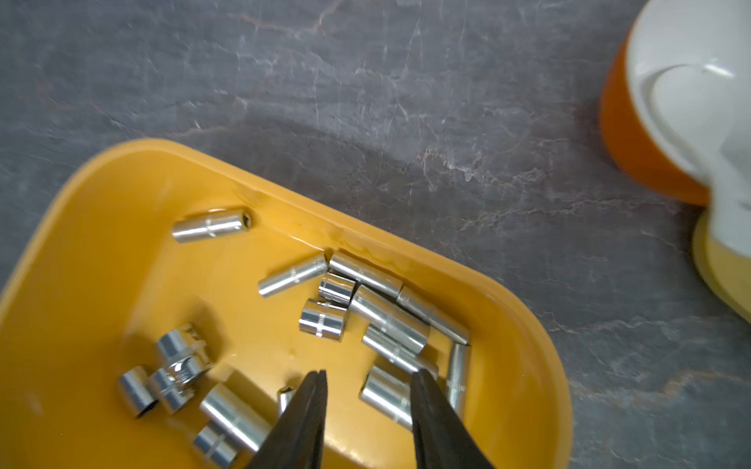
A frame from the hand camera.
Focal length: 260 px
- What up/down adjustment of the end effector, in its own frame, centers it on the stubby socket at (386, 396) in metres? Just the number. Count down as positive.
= 0.050
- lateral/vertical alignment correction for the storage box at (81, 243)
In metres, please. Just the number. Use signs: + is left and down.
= [0.154, -0.021]
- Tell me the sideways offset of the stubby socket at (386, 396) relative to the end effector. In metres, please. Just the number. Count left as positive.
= -0.010
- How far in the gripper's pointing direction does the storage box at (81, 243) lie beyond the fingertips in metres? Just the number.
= 0.059
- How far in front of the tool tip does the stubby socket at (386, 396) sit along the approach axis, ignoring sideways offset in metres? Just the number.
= 0.029
